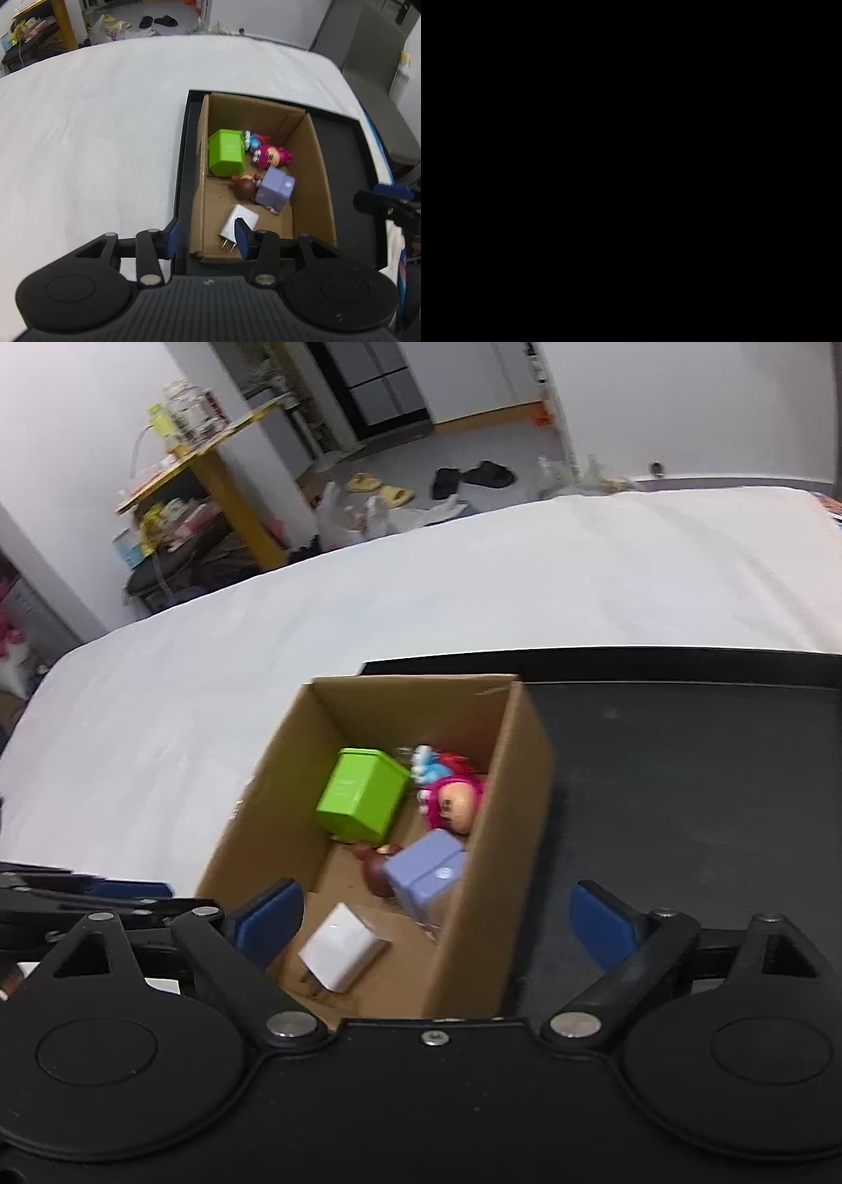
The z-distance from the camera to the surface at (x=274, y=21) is 45.2 inches.
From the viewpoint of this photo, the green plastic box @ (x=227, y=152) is 10.1 inches away.
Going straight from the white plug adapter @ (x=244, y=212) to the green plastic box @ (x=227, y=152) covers 3.2 inches.
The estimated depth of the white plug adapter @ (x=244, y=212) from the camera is 9.9 inches.
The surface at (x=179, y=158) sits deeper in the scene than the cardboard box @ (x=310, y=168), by 2.4 inches.
